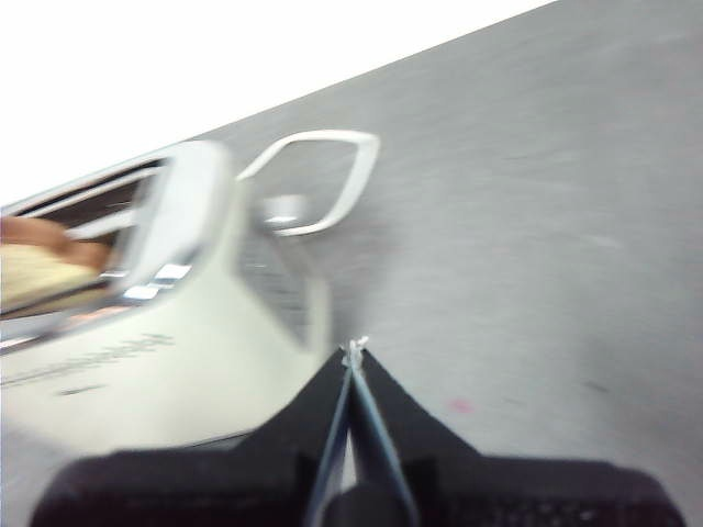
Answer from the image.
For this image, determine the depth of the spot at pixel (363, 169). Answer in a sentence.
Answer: The camera depth at the spot at pixel (363, 169) is 22.3 inches.
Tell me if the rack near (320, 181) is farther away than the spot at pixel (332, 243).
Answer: Yep
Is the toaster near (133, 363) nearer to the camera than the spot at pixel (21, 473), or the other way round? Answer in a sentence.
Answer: Comparing the spot at pixel (21, 473) with the toaster near (133, 363), the nearer to the camera is the toaster near (133, 363).
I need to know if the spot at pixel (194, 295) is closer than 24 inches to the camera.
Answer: Yep
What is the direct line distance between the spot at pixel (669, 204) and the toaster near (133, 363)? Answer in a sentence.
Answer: The distance separating the spot at pixel (669, 204) and the toaster near (133, 363) is roughly 15.8 inches.
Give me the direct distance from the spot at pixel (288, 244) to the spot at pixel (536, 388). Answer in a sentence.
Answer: The distance from the spot at pixel (288, 244) to the spot at pixel (536, 388) is 7.9 inches.
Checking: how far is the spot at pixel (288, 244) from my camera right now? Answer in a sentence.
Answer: The z-distance from the camera to the spot at pixel (288, 244) is 14.4 inches.
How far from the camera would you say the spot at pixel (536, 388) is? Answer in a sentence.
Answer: The distance between the lens and the spot at pixel (536, 388) is 13.2 inches.
